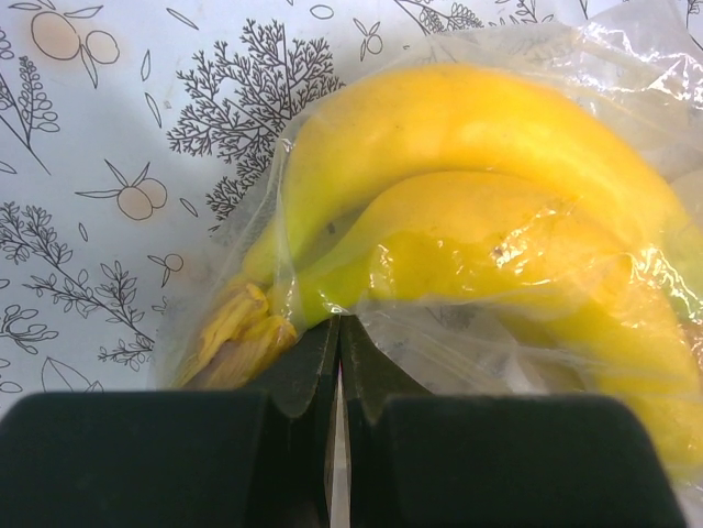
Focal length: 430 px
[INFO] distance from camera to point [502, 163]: 12 centimetres
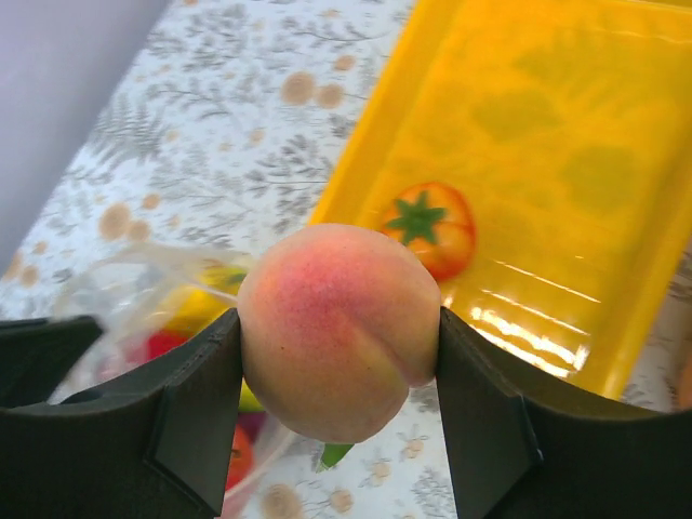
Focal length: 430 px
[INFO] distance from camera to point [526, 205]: 35 centimetres
